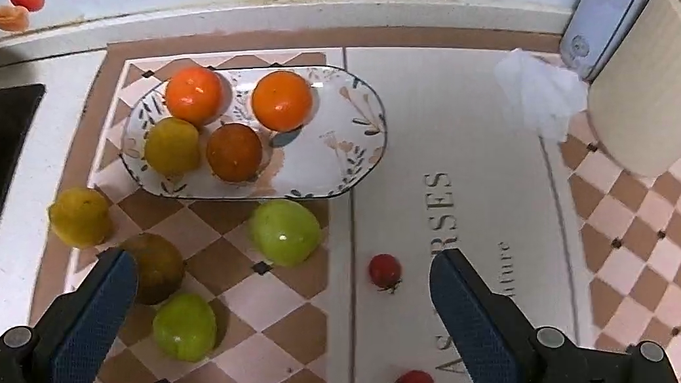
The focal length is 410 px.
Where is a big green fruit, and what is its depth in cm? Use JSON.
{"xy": [286, 231], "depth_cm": 32.8}
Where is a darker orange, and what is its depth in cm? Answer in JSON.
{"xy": [234, 151], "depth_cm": 36.6}
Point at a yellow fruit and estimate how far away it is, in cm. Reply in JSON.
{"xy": [172, 146], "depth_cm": 37.7}
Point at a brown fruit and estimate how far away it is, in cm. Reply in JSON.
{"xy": [157, 267], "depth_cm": 31.6}
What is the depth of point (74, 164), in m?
0.442
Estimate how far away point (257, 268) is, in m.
0.361
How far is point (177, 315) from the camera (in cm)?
29.9
